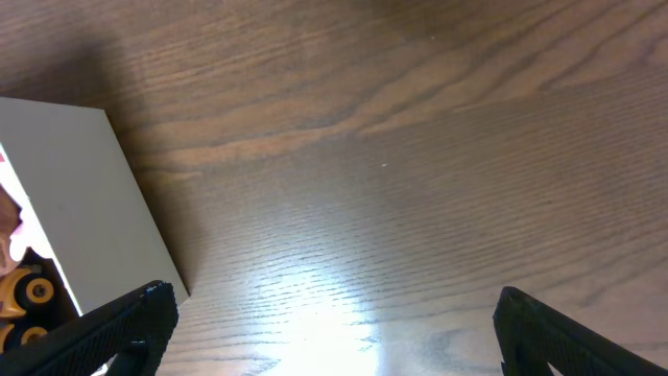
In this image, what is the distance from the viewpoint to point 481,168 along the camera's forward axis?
27.2cm

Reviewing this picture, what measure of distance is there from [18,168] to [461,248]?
0.314 metres

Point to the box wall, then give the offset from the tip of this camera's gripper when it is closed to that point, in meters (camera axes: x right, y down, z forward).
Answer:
[85, 198], offset (-0.175, -0.026, 0.145)

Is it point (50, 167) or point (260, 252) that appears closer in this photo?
point (50, 167)

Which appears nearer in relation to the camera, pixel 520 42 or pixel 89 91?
pixel 520 42

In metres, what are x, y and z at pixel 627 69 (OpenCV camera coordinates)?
(0.224, -0.088, 0.253)

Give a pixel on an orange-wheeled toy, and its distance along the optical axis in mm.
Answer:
(25,292), 281 mm

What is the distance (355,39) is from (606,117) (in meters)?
0.204

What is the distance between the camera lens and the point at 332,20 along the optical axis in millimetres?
270

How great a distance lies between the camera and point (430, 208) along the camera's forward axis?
280mm

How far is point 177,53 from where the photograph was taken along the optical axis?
285 millimetres

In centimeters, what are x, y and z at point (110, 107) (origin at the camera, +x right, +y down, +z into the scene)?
(-19.5, -7.0, 29.6)

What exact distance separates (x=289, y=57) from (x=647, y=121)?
28.2 cm

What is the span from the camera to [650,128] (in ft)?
0.843

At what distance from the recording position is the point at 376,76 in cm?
27.2

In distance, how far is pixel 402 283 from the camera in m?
0.290

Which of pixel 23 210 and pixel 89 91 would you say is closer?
pixel 23 210

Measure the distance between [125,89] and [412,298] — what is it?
30.8 cm

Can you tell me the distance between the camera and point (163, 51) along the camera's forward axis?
286mm
